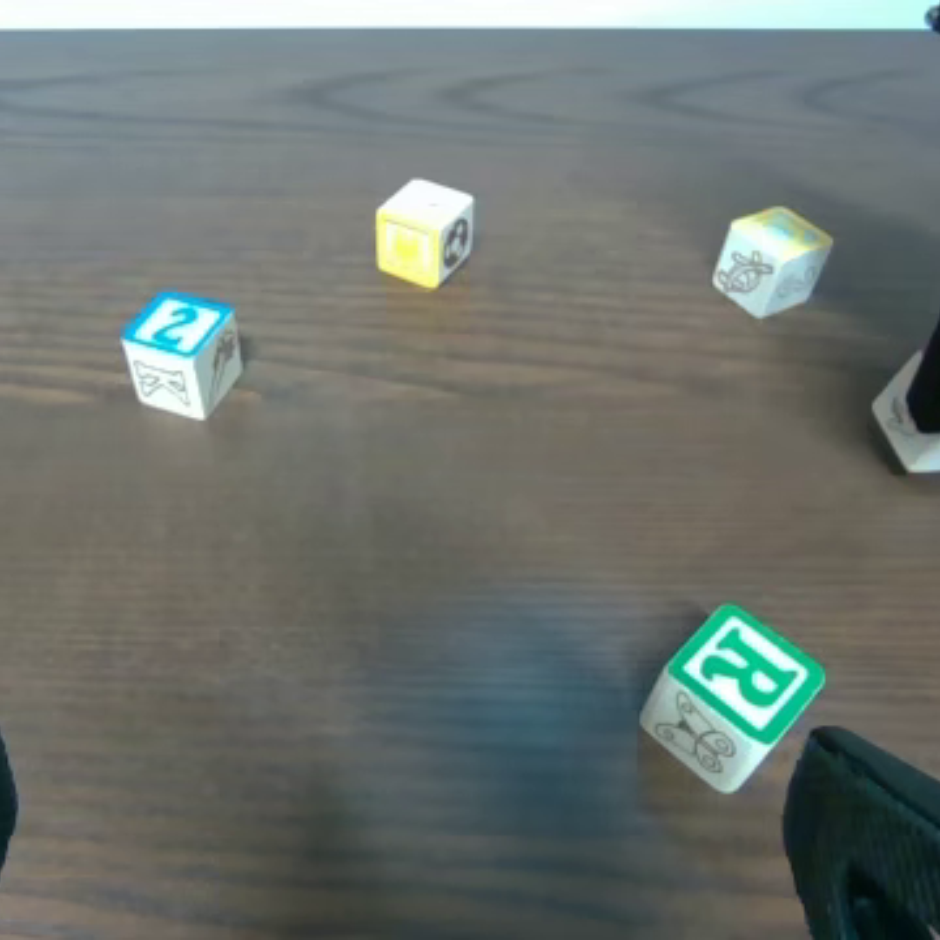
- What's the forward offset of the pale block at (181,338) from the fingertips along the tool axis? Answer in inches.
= 8.1
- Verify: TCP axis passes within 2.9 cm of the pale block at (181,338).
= No.
